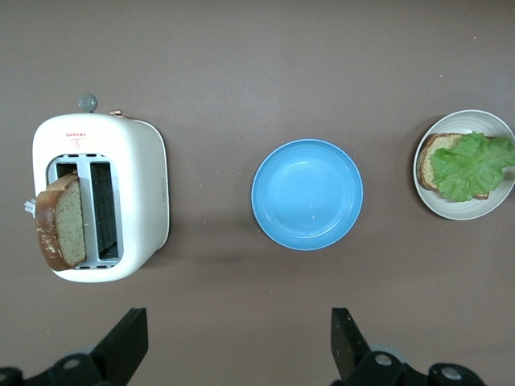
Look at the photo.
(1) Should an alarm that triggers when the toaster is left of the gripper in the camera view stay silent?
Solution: no
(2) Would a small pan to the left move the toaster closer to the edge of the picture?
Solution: no
